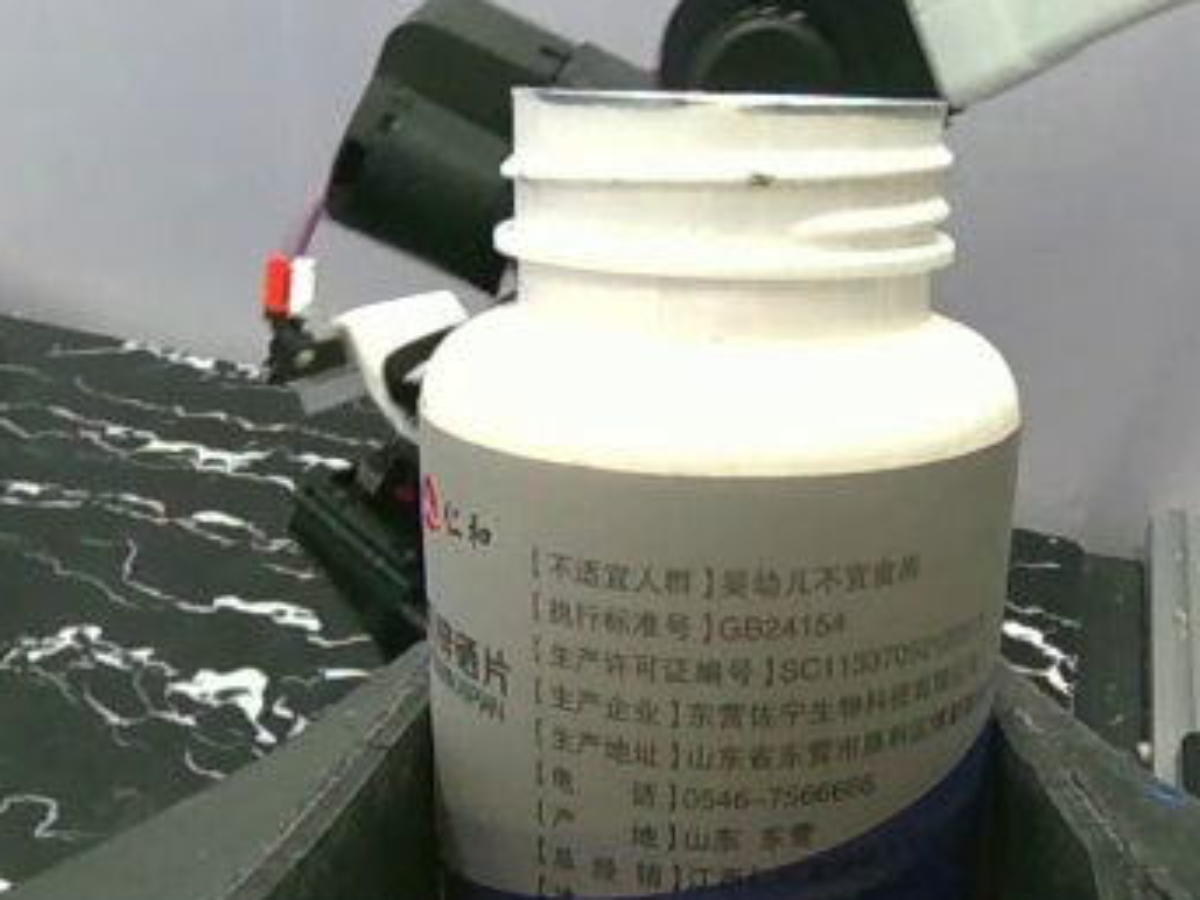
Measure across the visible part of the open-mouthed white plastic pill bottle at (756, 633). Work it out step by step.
Real size ≈ 4.6 cm
Edge pixels: (428, 622), (998, 642)
Size in the image = √((998 - 428)² + (642 - 622)²) = 570 px
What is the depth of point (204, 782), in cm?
52.9
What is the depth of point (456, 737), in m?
0.11
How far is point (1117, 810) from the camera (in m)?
0.10
